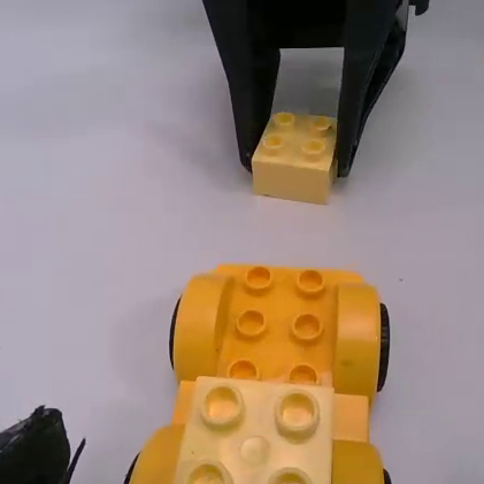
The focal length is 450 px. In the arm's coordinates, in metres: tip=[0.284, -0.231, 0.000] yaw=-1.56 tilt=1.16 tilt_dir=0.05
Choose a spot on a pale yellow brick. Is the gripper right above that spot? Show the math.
Pale yellow brick: at (252, 482)
Where the gripper would land: (284, 437)
Offset right in the image ≈ -0.006 m
Offset up in the image ≈ -0.009 m
Image right, in the arm's axes = (cos(yaw), sin(yaw)) = (cos(-1.56), sin(-1.56)) = (0.011, -1.000)
Image up, in the arm's axes = (-sin(yaw), cos(yaw)) = (1.000, 0.011)
Move = offset right · image right + offset up · image up = -0.006 · (0.011, -1.000) + (-0.009) · (1.000, 0.011) = (-0.009, 0.006) m
Goal = tip + move = (0.284, -0.231) + (-0.009, 0.006) = (0.275, -0.225) m
Distance to move = √((-0.009)² + 0.006²) = 0.011 m
Lined up (within 0.02 m)? 0.011 < 0.02, so yes
